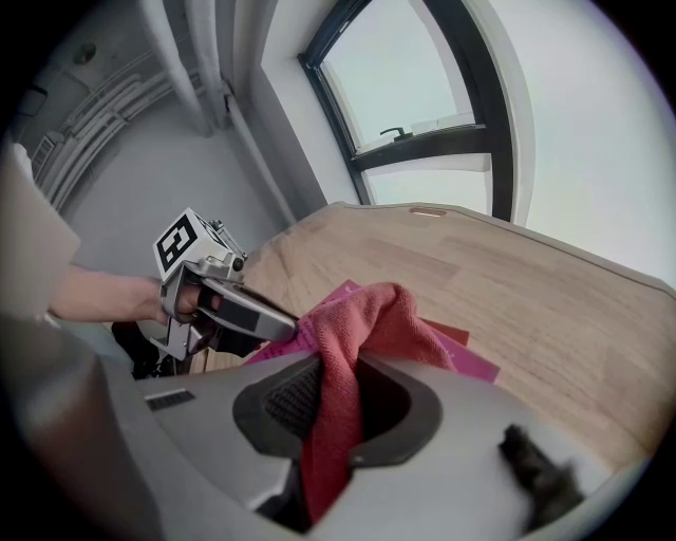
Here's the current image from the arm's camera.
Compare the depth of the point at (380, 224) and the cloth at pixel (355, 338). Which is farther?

The point at (380, 224) is the farther one.

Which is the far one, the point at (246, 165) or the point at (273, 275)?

The point at (246, 165) is the more distant one.

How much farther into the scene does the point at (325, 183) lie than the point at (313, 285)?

68.3 cm behind.

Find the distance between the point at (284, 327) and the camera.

The camera is 14.5 cm from the point at (284, 327).

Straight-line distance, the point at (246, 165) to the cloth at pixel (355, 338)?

My estimate is 209.6 cm.

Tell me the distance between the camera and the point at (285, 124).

Roughly 81.5 cm.

